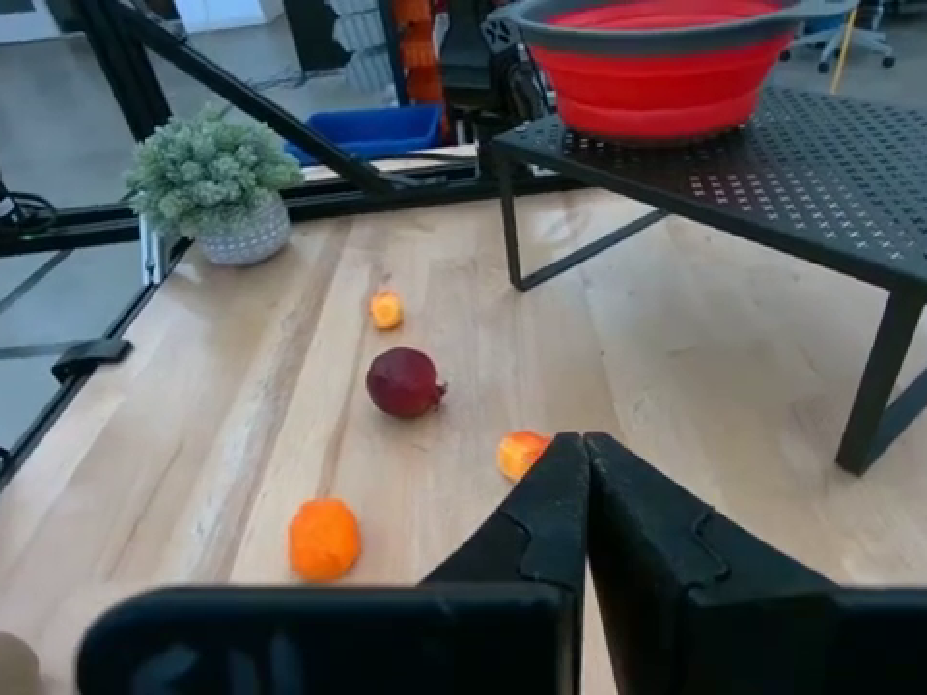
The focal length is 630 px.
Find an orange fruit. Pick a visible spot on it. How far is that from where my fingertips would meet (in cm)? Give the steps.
Where the fingertips would meet: pixel (577, 458), depth ≈ 10.9 cm
Orange fruit: pixel (522, 446), depth ≈ 37.4 cm
Forward = object depth − fingertip depth = 37.4 − 10.9 = 26.5 cm
Right of the fingertips ≈ -0.7 cm
Down from the fingertips ≈ 3.8 cm
Straight-line distance = √(forward² + right² + down²) = √(26.5² + (-0.7)² + 3.8²) = 26.8 cm
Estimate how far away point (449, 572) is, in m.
0.061
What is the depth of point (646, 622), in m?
0.068
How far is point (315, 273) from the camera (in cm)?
62.0
